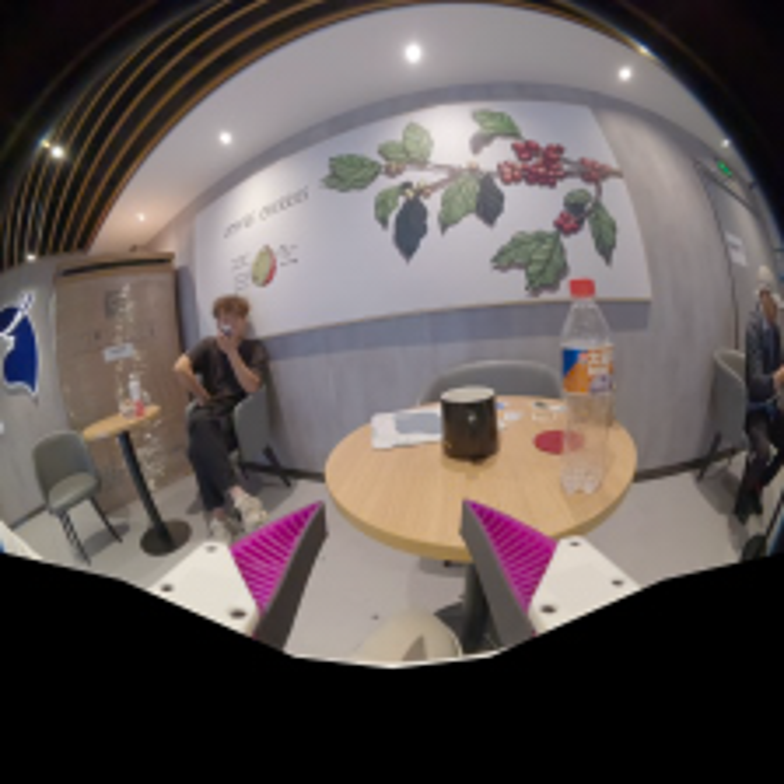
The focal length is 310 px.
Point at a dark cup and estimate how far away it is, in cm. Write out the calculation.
Location: (467, 425)
Endpoints: (442, 423), (495, 423)
Span in the image = 495 - 442 = 53 px
True span ~ 8.1 cm
Distance from the camera = focal length * true span / span in the image = 310 * 8.1 / 53 = 47.4 cm
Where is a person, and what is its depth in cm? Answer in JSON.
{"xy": [225, 386], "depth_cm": 171.6}
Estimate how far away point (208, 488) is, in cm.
137.6
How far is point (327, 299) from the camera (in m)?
1.635
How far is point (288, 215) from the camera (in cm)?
156.9
